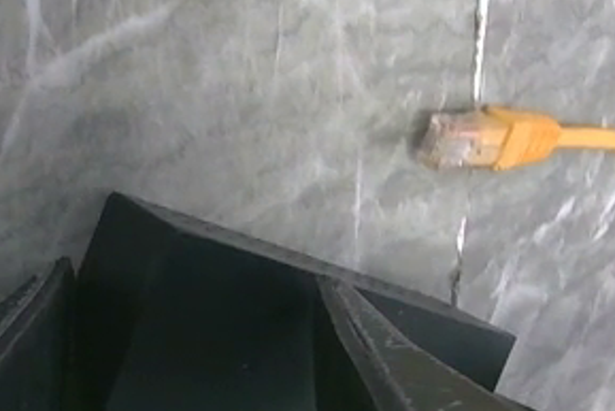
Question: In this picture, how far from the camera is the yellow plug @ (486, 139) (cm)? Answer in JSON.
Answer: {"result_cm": 19.1}

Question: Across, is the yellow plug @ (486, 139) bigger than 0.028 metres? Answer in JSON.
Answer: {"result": false}

